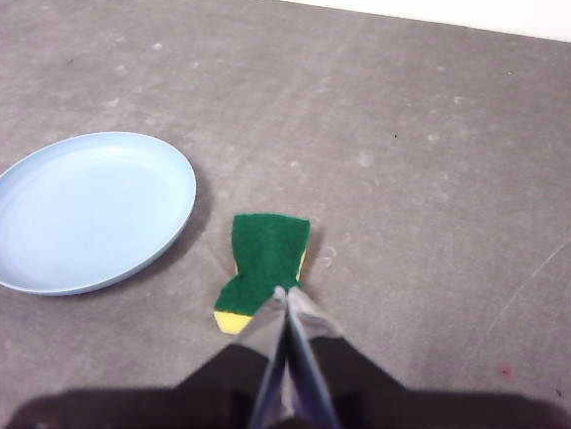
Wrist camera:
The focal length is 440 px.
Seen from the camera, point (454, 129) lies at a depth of 50.6 cm.
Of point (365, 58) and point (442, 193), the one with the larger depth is point (365, 58).
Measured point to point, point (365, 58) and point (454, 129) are 17.8 cm apart.
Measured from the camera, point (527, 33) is 64.5 cm away.
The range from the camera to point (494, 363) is 32.7 cm.
